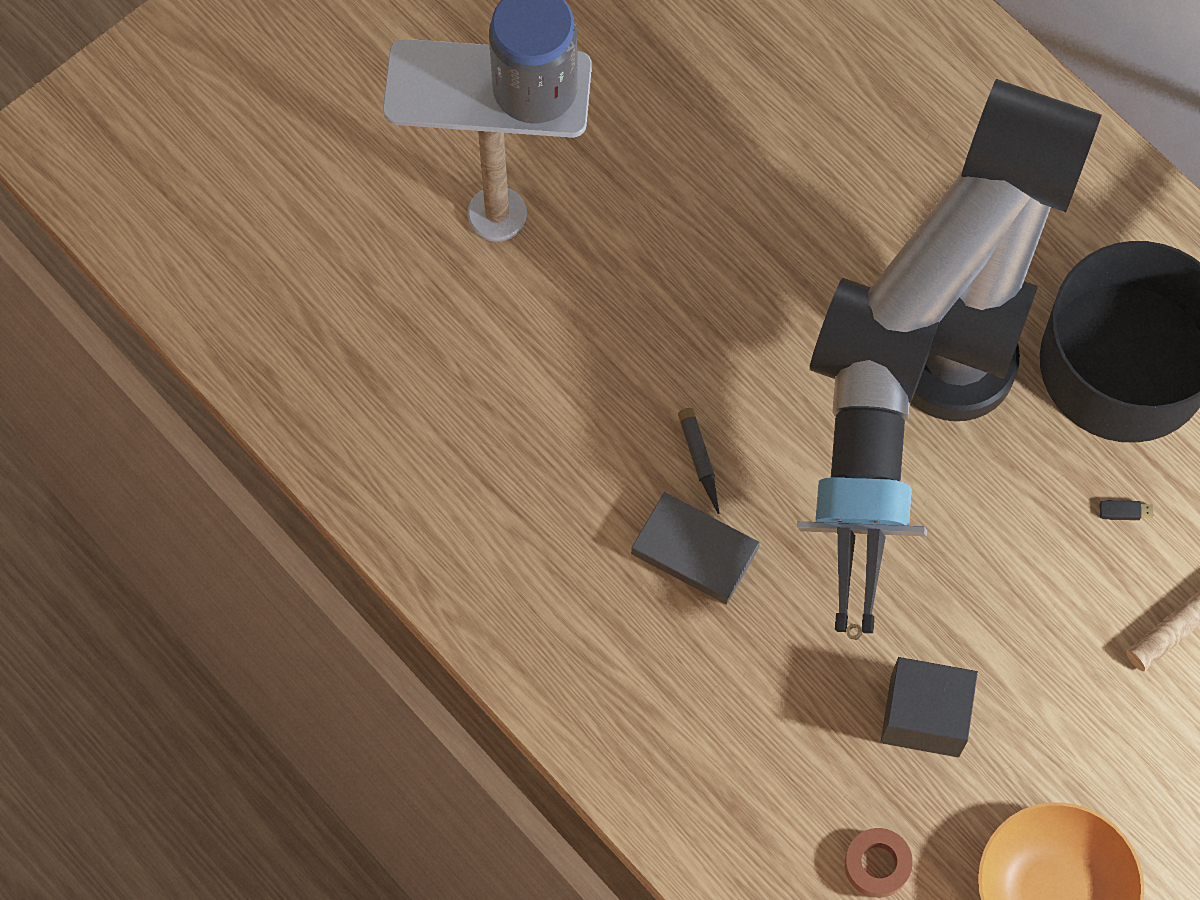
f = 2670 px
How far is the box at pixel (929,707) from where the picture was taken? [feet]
It's roughly 7.8 ft from the lens.
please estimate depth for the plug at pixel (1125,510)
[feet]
The plug at pixel (1125,510) sits about 8.2 ft away.
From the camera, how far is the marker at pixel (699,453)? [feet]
The depth is 8.3 ft.
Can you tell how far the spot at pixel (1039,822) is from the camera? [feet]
About 7.9 ft.
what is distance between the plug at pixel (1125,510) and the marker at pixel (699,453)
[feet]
1.3 ft or so.
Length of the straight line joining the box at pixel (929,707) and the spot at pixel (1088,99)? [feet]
2.2 ft or so.
